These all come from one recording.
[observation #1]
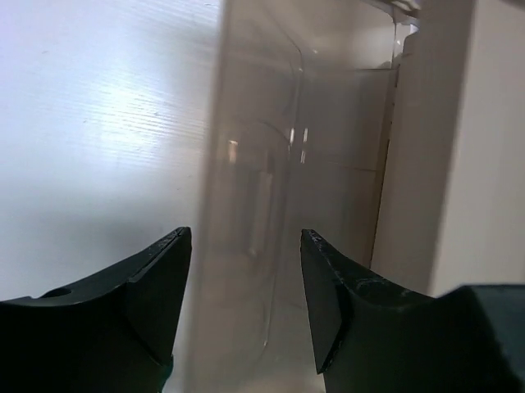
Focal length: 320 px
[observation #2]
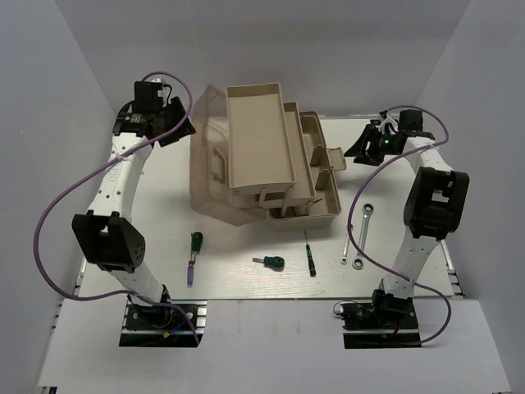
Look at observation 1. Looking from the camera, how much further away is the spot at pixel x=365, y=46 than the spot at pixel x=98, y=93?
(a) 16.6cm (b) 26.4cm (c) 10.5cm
c
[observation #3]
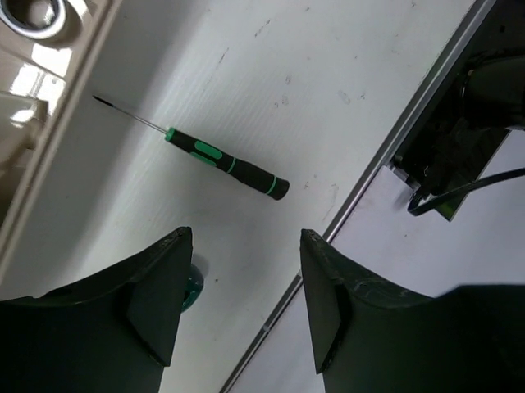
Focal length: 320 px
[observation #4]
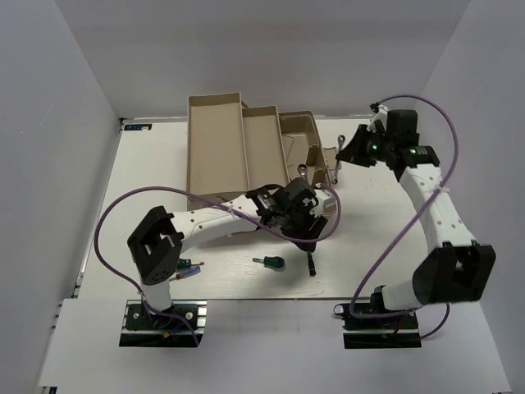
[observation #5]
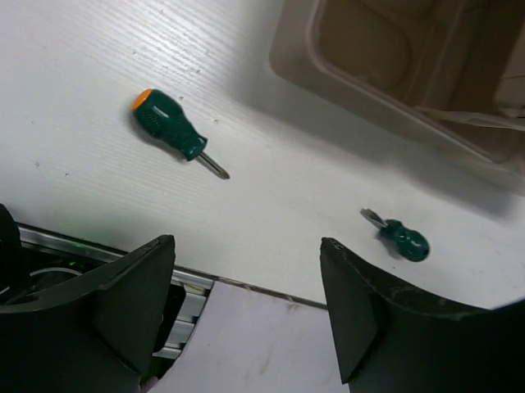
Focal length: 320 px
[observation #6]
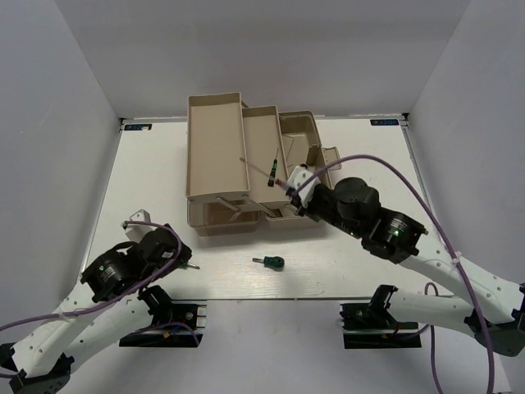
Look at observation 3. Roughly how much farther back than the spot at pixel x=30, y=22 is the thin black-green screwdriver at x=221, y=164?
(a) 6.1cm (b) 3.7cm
a
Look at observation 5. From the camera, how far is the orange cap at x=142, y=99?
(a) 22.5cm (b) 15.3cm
a
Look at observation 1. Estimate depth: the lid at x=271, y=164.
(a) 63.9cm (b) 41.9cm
b
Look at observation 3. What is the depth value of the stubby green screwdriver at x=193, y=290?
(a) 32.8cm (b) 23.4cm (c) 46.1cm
b
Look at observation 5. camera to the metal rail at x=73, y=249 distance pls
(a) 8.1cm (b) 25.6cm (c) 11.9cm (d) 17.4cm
b
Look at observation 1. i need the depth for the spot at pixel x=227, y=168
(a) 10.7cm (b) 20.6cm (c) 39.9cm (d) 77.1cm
c
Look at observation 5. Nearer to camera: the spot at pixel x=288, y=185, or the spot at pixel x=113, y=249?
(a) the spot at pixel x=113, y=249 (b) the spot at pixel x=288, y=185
a
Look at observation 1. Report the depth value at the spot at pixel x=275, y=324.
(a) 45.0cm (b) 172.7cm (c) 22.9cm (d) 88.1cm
a
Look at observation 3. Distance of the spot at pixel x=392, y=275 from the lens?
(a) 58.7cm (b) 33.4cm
b
